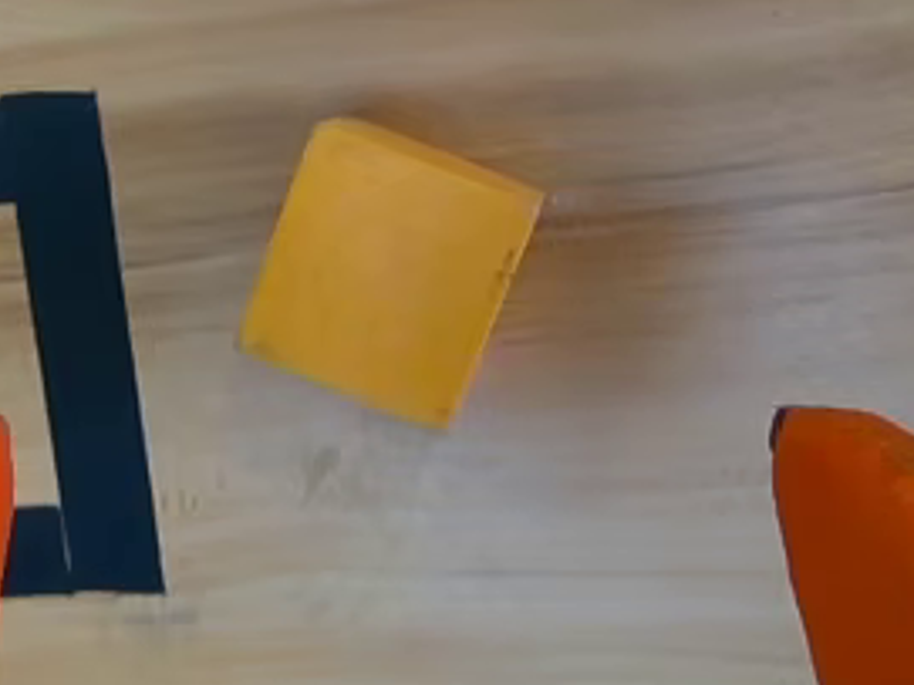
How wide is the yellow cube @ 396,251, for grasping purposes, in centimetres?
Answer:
Approx. 3.8 cm.
